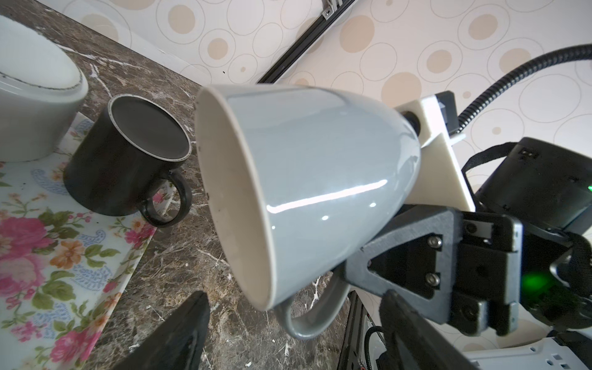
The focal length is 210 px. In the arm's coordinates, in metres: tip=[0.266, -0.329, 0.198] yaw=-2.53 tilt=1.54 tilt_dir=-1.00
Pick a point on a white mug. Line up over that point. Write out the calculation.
White mug: pixel (309, 156)
Spot straight below the gripper: (286, 308)
Gap right in the image ~ -0.048 m, after correcting for the viewing angle (in raw pixels, the point is right of the landing spot)
Gap up in the image ~ 0.003 m
Image right, in the arm's axes = (cos(yaw), sin(yaw)) = (cos(-2.53), sin(-2.53)) = (-0.819, -0.574)
Image up, in the arm's axes = (-sin(yaw), cos(yaw)) = (0.574, -0.819)
Move = gap right * image right + gap up * image up = -0.048 * (-0.819, -0.574) + 0.003 * (0.574, -0.819) = (0.041, 0.025) m
Target = tip + move = (0.266, -0.329) + (0.041, 0.025) = (0.307, -0.304) m
Distance to move = sqrt(0.041**2 + 0.025**2) = 0.048 m
Lined up before the move (within 0.02 m)? 0.048 >= 0.02, so no
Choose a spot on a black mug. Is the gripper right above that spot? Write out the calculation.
Black mug: pixel (134, 149)
Spot straight below the gripper: (286, 308)
Gap right in the image ~ -0.108 m
Gap up in the image ~ 0.118 m
Image right, in the arm's axes = (cos(yaw), sin(yaw)) = (cos(-2.53), sin(-2.53)) = (-0.819, -0.574)
Image up, in the arm's axes = (-sin(yaw), cos(yaw)) = (0.574, -0.819)
Move = gap right * image right + gap up * image up = -0.108 * (-0.819, -0.574) + 0.118 * (0.574, -0.819) = (0.156, -0.035) m
Target = tip + move = (0.266, -0.329) + (0.156, -0.035) = (0.422, -0.364) m
Distance to move = sqrt(0.156**2 + (-0.035)**2) = 0.160 m
Lined up (within 0.02 m)? 0.160 >= 0.02, so no
